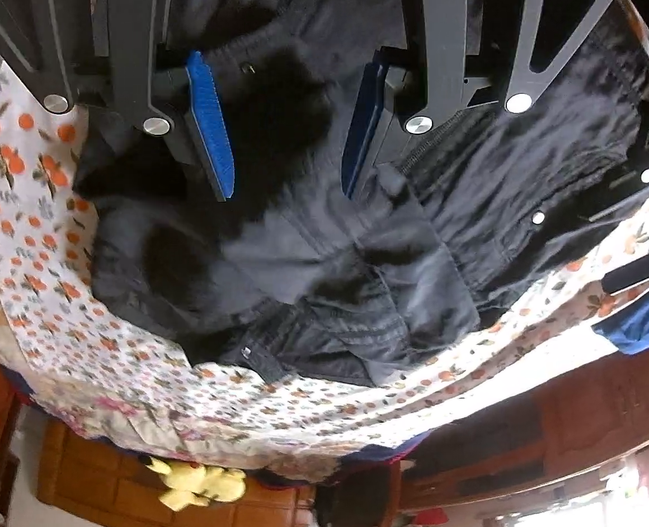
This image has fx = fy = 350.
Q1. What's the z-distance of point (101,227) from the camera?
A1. about 29.7 centimetres

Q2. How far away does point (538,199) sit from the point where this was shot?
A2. about 29.4 centimetres

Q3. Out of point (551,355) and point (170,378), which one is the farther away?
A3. point (170,378)

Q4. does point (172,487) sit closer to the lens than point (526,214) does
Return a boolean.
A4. false

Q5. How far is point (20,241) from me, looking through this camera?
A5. about 34.1 centimetres

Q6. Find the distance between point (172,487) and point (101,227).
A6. about 151.3 centimetres

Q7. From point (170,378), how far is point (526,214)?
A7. about 73.0 centimetres

